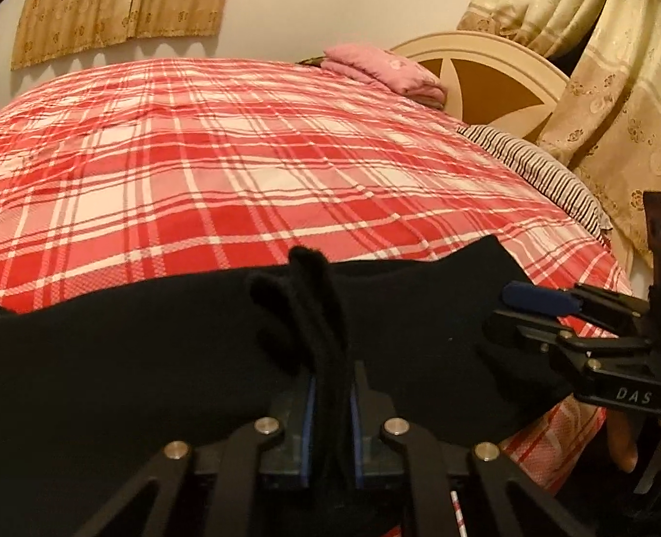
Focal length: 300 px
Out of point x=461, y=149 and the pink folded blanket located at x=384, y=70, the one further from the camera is the pink folded blanket located at x=384, y=70.
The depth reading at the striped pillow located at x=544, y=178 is 0.728 m.
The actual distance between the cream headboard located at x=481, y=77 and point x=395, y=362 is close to 1.594 m.
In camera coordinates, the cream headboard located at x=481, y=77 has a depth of 1.119 m.
